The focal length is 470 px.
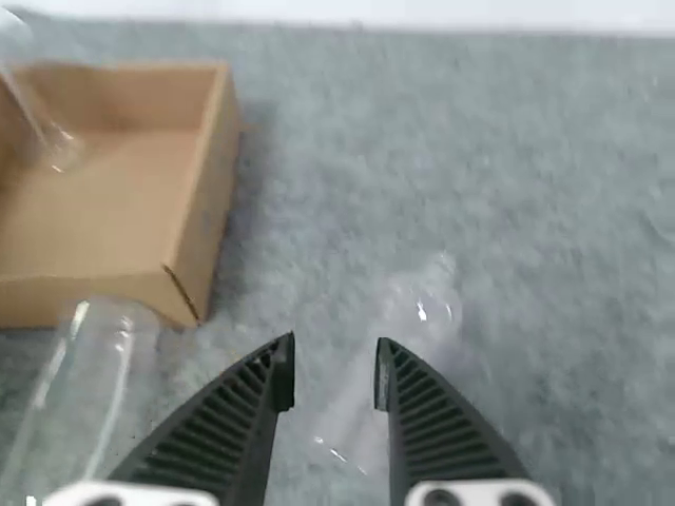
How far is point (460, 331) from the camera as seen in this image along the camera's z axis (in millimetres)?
242

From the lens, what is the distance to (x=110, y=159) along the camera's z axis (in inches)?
12.52

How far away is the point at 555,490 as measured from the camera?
0.656 feet

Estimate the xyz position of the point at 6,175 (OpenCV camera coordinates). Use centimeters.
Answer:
(-22.0, -5.1, 30.6)

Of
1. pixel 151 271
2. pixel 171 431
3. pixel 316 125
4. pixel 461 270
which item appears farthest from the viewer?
pixel 316 125

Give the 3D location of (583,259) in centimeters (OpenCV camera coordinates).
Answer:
(13.2, 0.3, 26.7)

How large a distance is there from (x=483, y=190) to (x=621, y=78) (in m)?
0.171

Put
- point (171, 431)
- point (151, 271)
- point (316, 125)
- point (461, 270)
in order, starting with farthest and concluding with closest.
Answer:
point (316, 125), point (461, 270), point (151, 271), point (171, 431)

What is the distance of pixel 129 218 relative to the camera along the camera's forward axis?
0.947 feet

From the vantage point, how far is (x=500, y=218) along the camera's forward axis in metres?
0.285

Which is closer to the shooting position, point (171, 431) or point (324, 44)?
point (171, 431)

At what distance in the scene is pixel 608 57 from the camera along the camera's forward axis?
383 mm

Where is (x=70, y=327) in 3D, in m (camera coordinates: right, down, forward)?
(-0.142, 0.038, 0.245)

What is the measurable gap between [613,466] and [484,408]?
2.25 inches

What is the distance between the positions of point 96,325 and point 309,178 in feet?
0.485

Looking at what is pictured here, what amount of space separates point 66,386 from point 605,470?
248 mm

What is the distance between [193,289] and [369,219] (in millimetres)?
111

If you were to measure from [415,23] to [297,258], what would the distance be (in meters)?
0.263

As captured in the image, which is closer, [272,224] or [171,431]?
[171,431]

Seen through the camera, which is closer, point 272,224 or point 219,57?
point 272,224

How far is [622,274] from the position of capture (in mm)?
261

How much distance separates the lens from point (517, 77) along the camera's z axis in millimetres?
368

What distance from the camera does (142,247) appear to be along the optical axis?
0.276 metres
